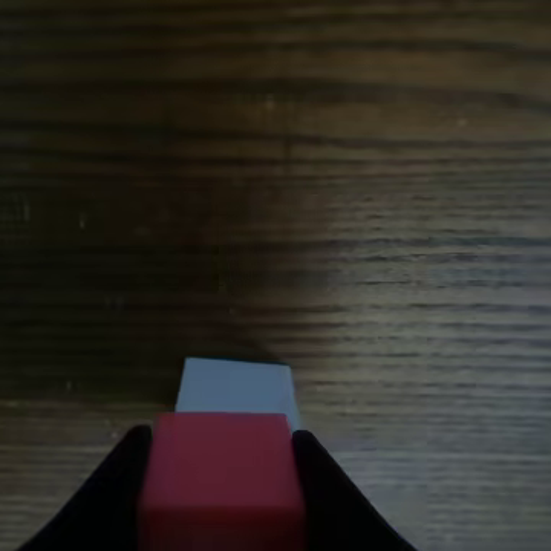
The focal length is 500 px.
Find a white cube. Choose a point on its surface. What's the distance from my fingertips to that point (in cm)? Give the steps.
Where the fingertips would meet: pixel (216, 460), depth ~ 9.6 cm
White cube: pixel (238, 386), depth ~ 11.4 cm
Forward = object depth - fingertip depth = 11.4 - 9.6 = 1.8 cm
Right of the fingertips ~ 0.5 cm
Down from the fingertips ~ -1.0 cm
Straight-line distance = sqrt(forward**2 + right**2 + down**2) = sqrt(1.8**2 + 0.5**2 + (-1.0)**2) = 2.1 cm
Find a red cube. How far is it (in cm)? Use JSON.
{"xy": [215, 462], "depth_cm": 8.2}
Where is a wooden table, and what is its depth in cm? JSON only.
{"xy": [427, 184], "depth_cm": 11.2}
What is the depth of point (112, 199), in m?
0.115
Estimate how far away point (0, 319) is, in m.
0.124
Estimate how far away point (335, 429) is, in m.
0.129
